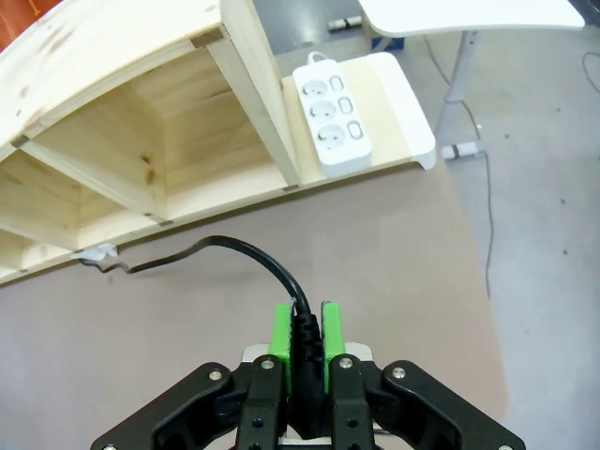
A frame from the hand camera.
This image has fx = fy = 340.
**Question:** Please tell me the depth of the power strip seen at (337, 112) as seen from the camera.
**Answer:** 43.5 centimeters.

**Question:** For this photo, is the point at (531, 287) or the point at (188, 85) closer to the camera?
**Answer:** The point at (188, 85).

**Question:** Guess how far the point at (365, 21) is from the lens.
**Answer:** 165.6 centimeters.

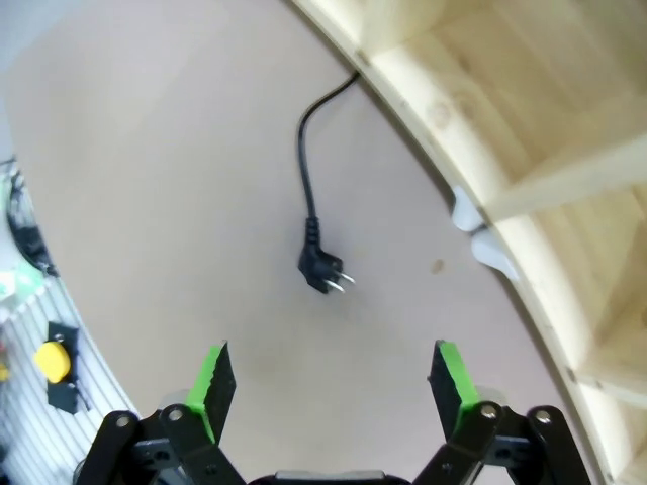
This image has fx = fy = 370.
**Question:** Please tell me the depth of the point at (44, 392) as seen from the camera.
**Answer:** 46.2 centimeters.

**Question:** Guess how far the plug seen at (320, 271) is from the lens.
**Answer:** 32.9 centimeters.

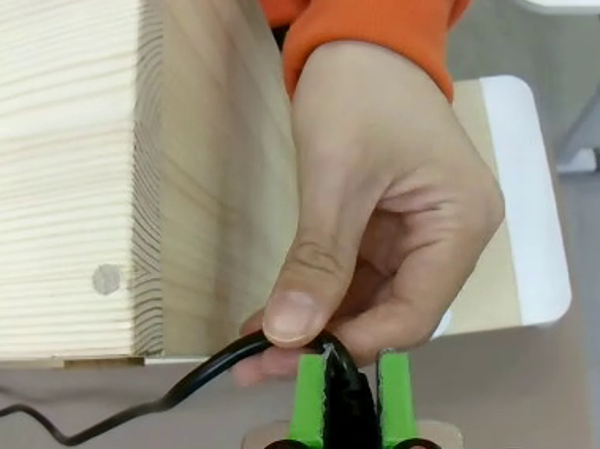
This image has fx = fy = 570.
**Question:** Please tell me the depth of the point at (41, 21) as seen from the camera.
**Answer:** 16.5 centimeters.

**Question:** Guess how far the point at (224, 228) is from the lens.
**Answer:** 22.5 centimeters.

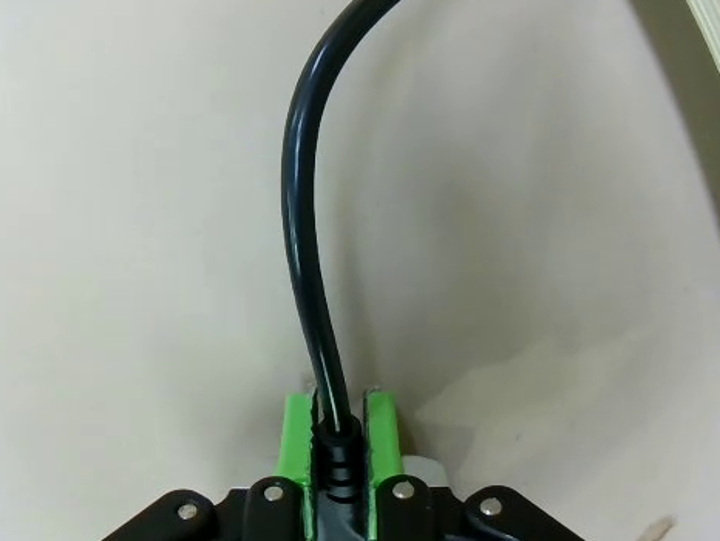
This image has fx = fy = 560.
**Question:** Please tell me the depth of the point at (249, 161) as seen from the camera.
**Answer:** 15.7 centimeters.

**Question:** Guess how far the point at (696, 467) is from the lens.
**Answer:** 16.0 centimeters.

